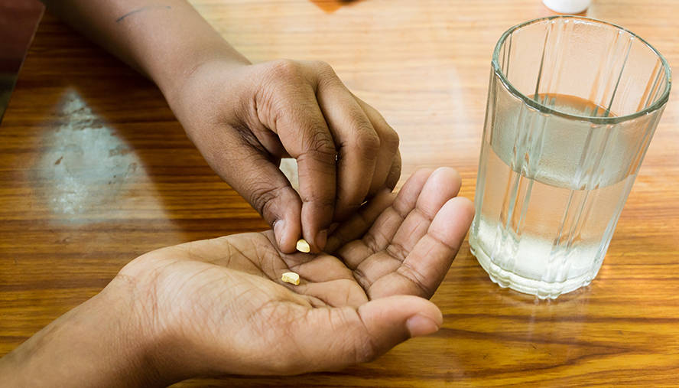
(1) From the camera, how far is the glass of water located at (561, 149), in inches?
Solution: 11.8in
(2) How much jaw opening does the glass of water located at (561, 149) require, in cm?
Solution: 6.4cm
